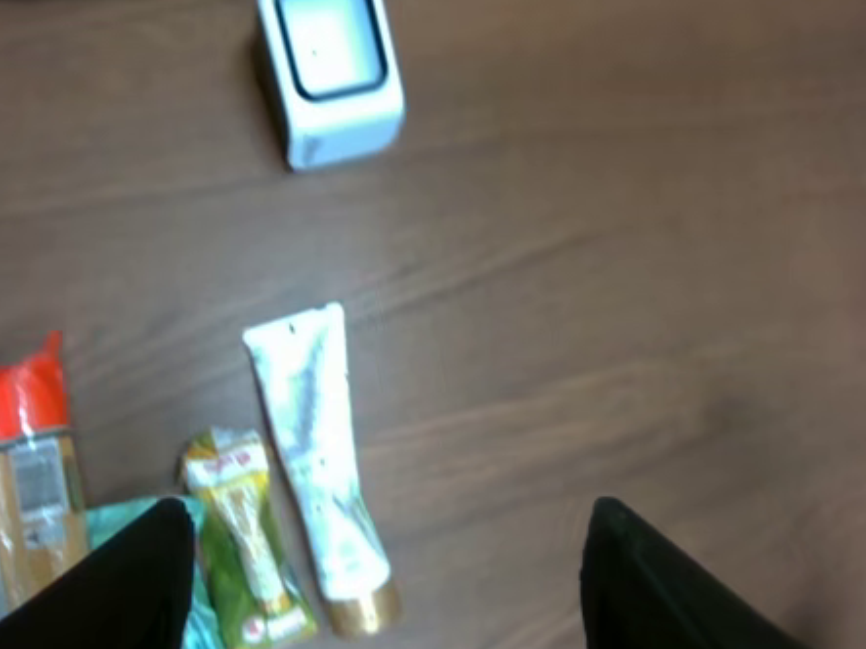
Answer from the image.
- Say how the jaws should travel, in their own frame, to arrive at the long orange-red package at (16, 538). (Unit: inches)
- Left: 8 inches, down: 8 inches and forward: 8 inches.
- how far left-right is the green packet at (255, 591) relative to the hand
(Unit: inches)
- Left: 3 inches.
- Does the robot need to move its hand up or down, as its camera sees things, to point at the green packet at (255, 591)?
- Down.
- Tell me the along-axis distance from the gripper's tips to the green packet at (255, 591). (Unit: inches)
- 8 inches.
